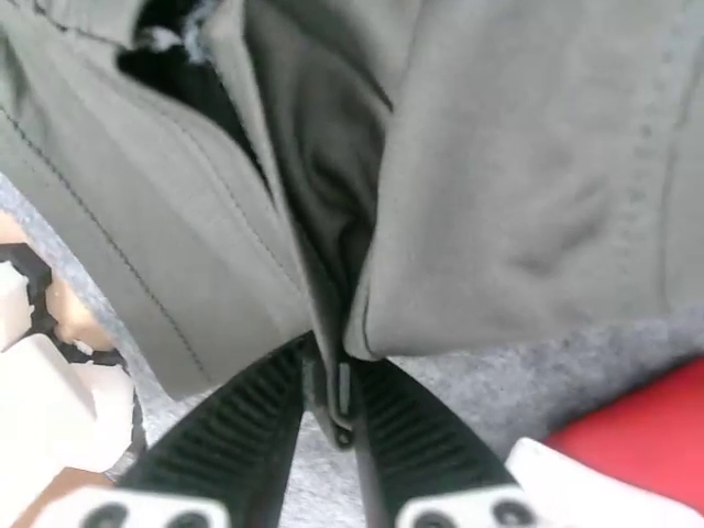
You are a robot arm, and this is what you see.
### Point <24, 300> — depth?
The camera is 0.188 m from point <24, 300>.

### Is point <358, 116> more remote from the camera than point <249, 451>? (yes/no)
Yes.

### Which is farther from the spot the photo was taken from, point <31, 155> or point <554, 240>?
Point <31, 155> is deeper.

